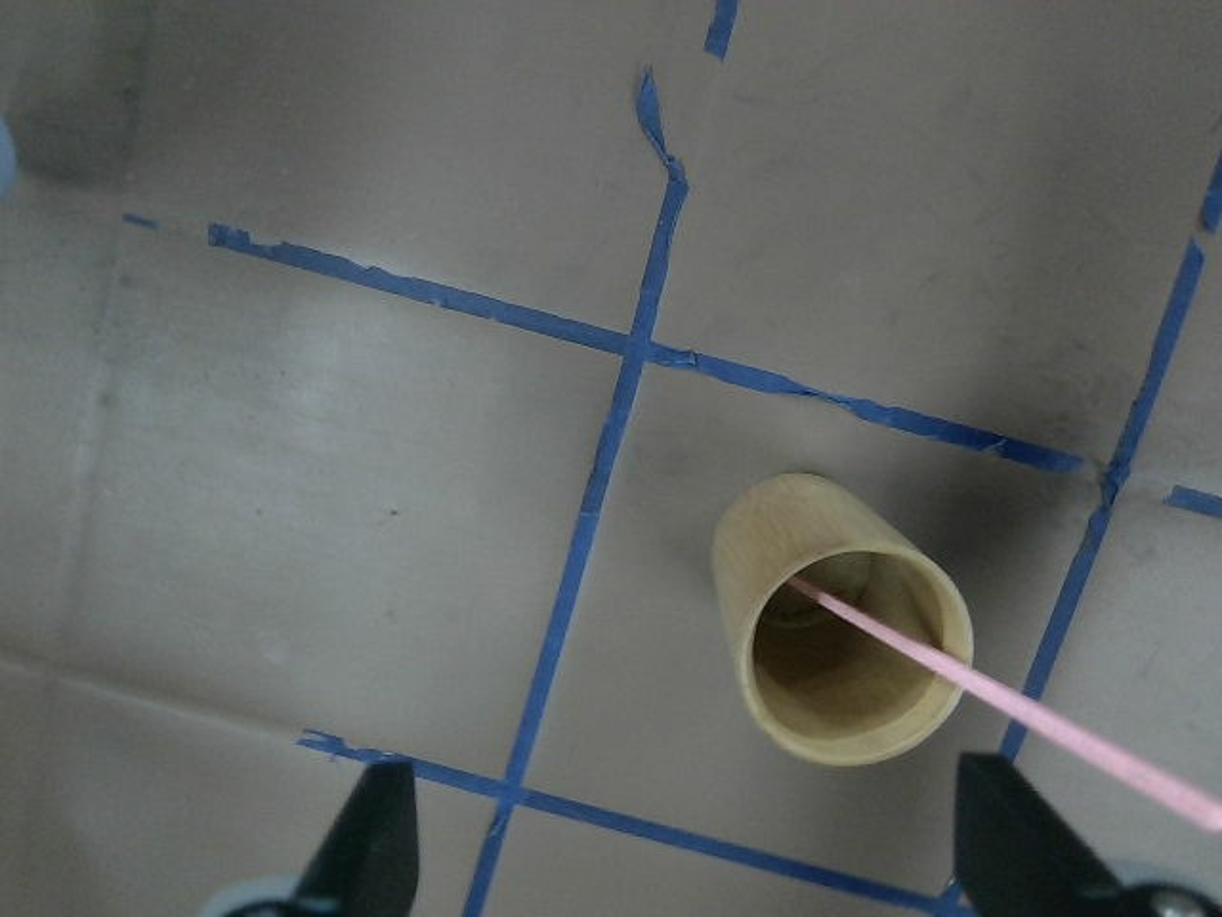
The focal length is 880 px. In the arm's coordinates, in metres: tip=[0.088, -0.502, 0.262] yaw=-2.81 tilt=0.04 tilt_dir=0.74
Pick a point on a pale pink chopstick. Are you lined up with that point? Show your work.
Pale pink chopstick: pixel (1135, 772)
Going straight down, the gripper lands at: (662, 516)
Gap right in the picture ≈ 0.130 m
Gap up in the picture ≈ -0.041 m
Picture right, in the arm's axes = (cos(yaw), sin(yaw)) = (cos(-2.81), sin(-2.81)) = (-0.946, -0.326)
Picture up, in the arm's axes = (-sin(yaw), cos(yaw)) = (0.326, -0.946)
Move = gap right × picture right + gap up × picture up = 0.130 × (-0.946, -0.326) + (-0.041) × (0.326, -0.946) = (-0.136, -0.004) m
New position = tip + move = (0.088, -0.502) + (-0.136, -0.004) = (-0.048, -0.506) m
Distance to move = √((-0.136)² + (-0.004)²) = 0.136 m
Lined up (within 0.02 m)? 0.136 ≥ 0.02, so no
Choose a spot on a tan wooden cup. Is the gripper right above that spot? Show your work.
Tan wooden cup: pixel (837, 698)
Going straight down, the gripper lands at: (662, 516)
Gap right in the picture ≈ 0.067 m
Gap up in the picture ≈ -0.059 m
Picture right, in the arm's axes = (cos(yaw), sin(yaw)) = (cos(-2.81), sin(-2.81)) = (-0.946, -0.326)
Picture up, in the arm's axes = (-sin(yaw), cos(yaw)) = (0.326, -0.946)
Move = gap right × picture right + gap up × picture up = 0.067 × (-0.946, -0.326) + (-0.059) × (0.326, -0.946) = (-0.083, 0.034) m
New position = tip + move = (0.088, -0.502) + (-0.083, 0.034) = (0.005, -0.468) m
Distance to move = √((-0.083)² + 0.034²) = 0.090 m
Lined up (within 0.02 m)? 0.090 ≥ 0.02, so no
